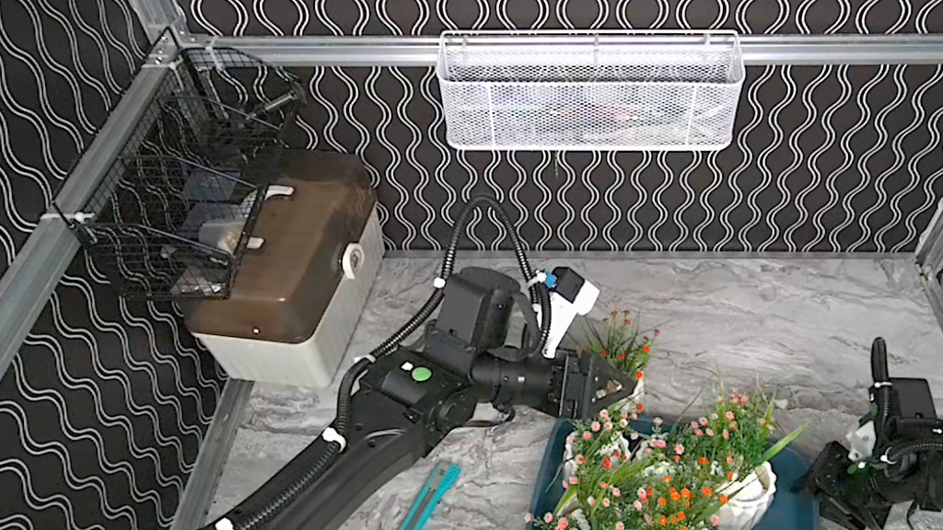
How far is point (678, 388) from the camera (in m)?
1.053
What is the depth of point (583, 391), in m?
0.666
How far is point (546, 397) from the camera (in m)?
0.675
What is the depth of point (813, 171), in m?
1.135
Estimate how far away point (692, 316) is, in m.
1.151
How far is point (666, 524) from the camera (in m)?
0.747
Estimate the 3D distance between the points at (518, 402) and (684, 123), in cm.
46.4
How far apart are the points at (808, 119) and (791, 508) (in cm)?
58.6
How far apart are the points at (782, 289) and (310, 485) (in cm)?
90.9
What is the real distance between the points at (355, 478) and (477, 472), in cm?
47.2
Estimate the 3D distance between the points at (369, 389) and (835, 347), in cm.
81.4
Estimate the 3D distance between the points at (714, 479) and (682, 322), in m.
0.338
